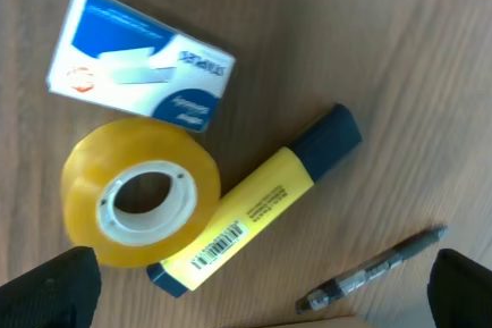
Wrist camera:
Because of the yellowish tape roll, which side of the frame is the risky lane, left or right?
left
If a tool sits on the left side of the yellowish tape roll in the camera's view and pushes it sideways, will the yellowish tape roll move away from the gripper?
no
